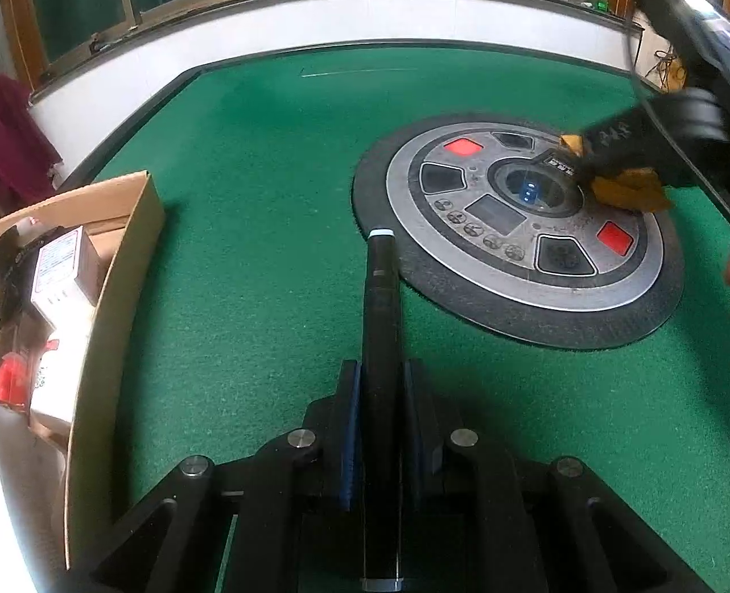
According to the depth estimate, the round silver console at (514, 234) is 17.5cm from the camera.
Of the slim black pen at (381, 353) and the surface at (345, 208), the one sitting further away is the surface at (345, 208).
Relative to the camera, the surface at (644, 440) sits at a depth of 10.1cm.
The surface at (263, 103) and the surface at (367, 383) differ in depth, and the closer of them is the surface at (367, 383).
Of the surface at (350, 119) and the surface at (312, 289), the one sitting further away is the surface at (350, 119).
